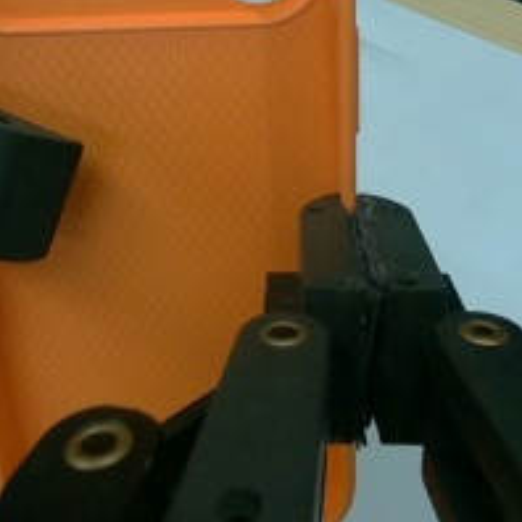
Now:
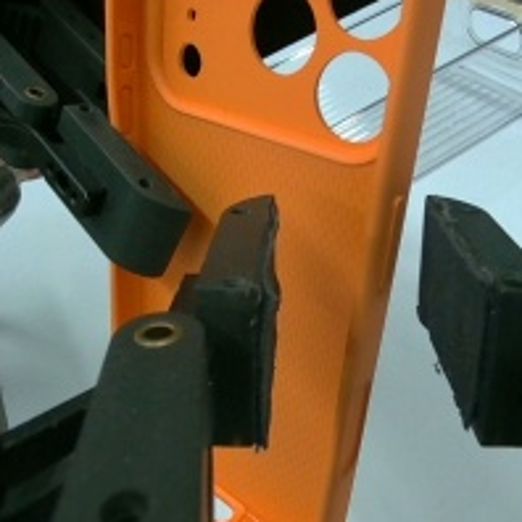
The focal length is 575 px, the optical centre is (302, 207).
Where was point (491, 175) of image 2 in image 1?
hidden
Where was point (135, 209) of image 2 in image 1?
moved
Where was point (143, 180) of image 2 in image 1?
moved
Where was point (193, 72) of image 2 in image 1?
moved
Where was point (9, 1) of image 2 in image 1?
out of view
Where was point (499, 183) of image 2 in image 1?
hidden
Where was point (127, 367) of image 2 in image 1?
on the gripper
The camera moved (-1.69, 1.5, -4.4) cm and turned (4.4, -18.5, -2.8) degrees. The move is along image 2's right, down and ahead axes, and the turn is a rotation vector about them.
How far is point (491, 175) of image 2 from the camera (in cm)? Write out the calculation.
In image 1: hidden, so can't triangulate
Depth ~ 37.0 cm
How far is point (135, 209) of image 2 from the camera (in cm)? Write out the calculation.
In image 1: it moved, so can't triangulate
Depth ~ 12.0 cm
